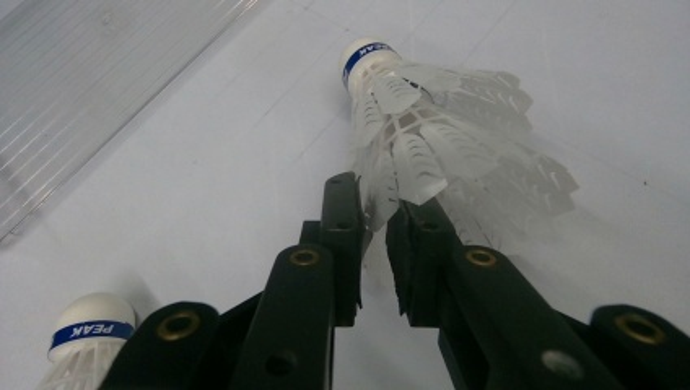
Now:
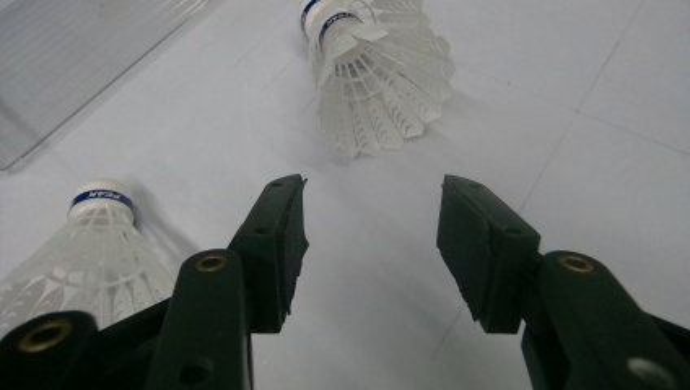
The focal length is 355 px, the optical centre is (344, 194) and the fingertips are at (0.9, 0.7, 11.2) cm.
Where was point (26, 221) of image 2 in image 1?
[14, 319]
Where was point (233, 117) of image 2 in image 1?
[257, 198]
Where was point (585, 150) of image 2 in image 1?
out of view
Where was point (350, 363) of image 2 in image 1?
out of view
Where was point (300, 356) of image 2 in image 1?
out of view
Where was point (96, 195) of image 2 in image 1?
[82, 333]
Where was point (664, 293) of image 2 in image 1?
out of view
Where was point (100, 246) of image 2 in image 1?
out of view
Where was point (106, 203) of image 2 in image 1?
[95, 341]
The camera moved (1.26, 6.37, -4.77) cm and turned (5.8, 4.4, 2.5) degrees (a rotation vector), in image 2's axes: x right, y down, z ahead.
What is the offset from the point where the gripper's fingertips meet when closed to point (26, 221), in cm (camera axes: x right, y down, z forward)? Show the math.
Same point in image 1: (14, 319)
Lens distortion: small
Corrected for the turn = (14, 319) rotated by (-5.8, -4.4, -2.5) degrees = (-51, 391)
Parallax in y = 391 - 221 = 170 px
Pixels from centre = 391 - 194 = 197 px
Depth = (focal length * move down - pixels from centre * move ahead) / parallax = (355 * 6.37 - 197 * (-4.77)) / 170 = (2261.35 - (-939.69)) / 170 = 3201.04 / 170 = 18.8 cm
Right of the camera ≈ -17.0 cm
Down from the camera ≈ 1.5 cm
From the fingertips = (right, down, depth) - fingertips = (-17.0, 1.5, 18.8) - (0.9, 0.7, 11.2) = (-17.9, 0.8, 7.6) cm
If I closed now, would that point be between the fingertips? no
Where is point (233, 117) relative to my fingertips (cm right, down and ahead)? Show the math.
Same point in image 1: (257, 198)
Lens distortion: small
Corrected for the turn = (257, 198) rotated by (-5.8, -4.4, -2.5) degrees = (228, 239)
Parallax in y = 239 - 117 = 122 px
Pixels from centre = 239 - 194 = 45 px
Depth = (focal length * move down - pixels from centre * move ahead) / parallax = (355 * 6.37 - 45 * (-4.77)) / 122 = (2261.35 - (-214.65)) / 122 = 2476 / 122 = 20.3 cm
Right of the camera = (x - centre x) * depth / focal length = (233 - 344) * 20.3 / 355 = -6.3 cm
Down from the camera = (y - centre y) * depth / focal length = (117 - 194) * 20.3 / 355 = -4.4 cm
From the fingertips = (right, down, depth) - fingertips = (-6.3, -4.4, 20.3) - (0.9, 0.7, 11.2) = (-7.2, -5.1, 9.1) cm
If I closed now, would that point be between the fingertips? no
